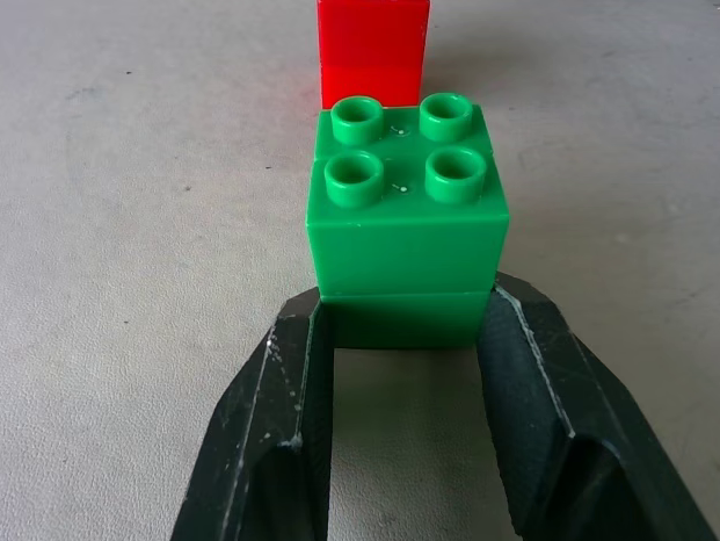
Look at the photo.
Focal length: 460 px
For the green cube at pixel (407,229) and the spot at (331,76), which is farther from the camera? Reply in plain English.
The spot at (331,76).

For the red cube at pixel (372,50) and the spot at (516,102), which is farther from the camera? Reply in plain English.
The spot at (516,102).

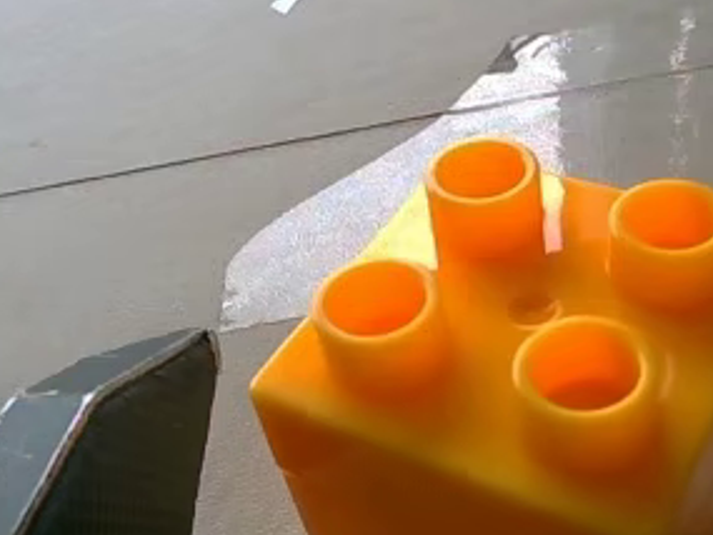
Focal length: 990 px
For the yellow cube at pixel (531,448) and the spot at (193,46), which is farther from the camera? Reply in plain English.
The spot at (193,46).

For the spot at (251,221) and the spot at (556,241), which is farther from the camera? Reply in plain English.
The spot at (251,221).

